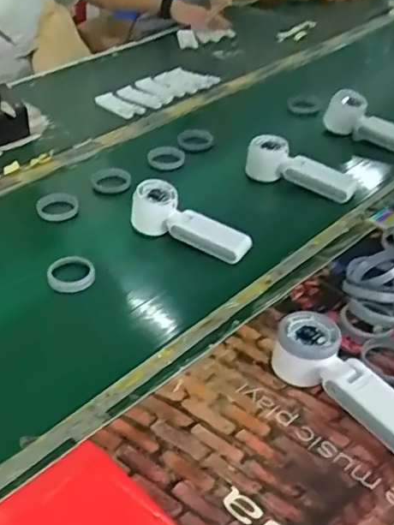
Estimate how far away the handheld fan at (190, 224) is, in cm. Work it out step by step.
Endpoints: (132, 194), (248, 252)
Actual size ≈ 17.0 cm
Size in the image = √((248 − 132)² + (252 − 194)²) = 130 px
Focal length ≈ 560 px
Depth = focal length × actual size / size in the image = 560 × 17.0 / 130 = 73.2 cm
